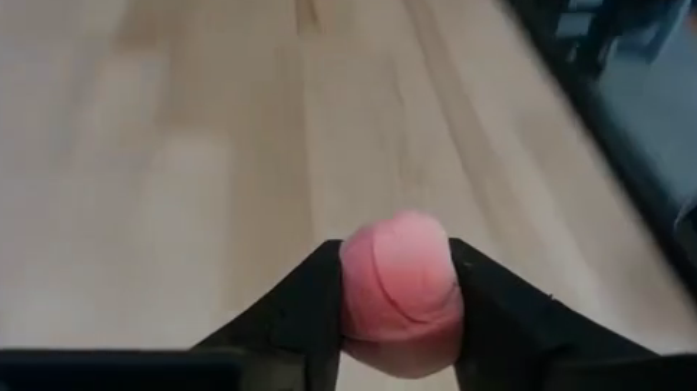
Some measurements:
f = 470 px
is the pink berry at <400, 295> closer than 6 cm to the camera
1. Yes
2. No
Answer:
2. No
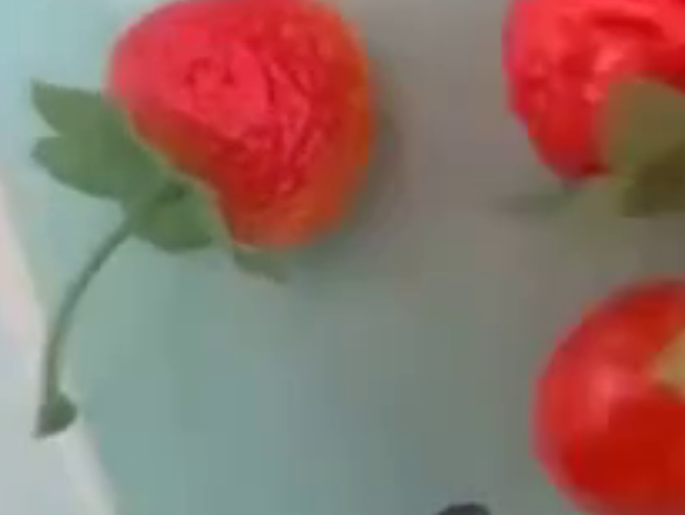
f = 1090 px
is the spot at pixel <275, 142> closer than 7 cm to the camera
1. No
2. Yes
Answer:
1. No
